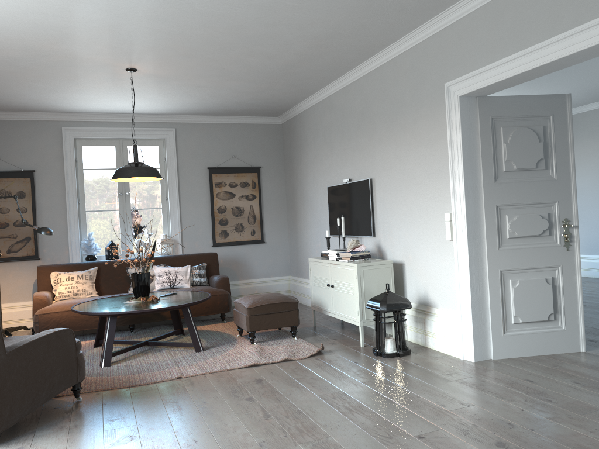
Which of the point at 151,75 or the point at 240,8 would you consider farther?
the point at 151,75

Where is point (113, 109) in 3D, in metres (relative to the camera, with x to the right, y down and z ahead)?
(-2.37, -1.43, 6.63)

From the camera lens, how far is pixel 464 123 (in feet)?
13.2

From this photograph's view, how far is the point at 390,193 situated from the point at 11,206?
15.4ft

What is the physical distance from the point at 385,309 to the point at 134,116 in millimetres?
4561

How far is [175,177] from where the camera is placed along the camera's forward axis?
7211mm

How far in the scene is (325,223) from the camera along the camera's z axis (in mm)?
6535

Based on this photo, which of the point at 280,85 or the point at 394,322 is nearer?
the point at 394,322

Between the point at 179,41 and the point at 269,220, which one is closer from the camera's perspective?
the point at 179,41

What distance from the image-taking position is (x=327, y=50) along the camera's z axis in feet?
15.8

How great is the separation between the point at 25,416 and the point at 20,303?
152 inches

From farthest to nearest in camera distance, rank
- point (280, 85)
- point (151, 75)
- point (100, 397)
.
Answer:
point (280, 85)
point (151, 75)
point (100, 397)

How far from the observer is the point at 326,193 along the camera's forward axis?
254 inches

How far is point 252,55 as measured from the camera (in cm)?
483

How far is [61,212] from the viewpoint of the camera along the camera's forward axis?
6708mm

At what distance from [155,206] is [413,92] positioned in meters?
4.08

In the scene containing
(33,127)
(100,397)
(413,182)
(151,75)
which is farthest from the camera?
(33,127)

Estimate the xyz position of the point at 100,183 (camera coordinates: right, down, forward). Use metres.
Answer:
(-2.66, -0.51, 6.93)

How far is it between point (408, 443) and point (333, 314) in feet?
8.43

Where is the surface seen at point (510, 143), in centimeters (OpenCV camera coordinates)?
(166, -61, 407)

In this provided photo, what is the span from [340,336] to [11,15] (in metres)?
3.87

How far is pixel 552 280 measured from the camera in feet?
13.6

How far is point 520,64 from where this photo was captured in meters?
3.42
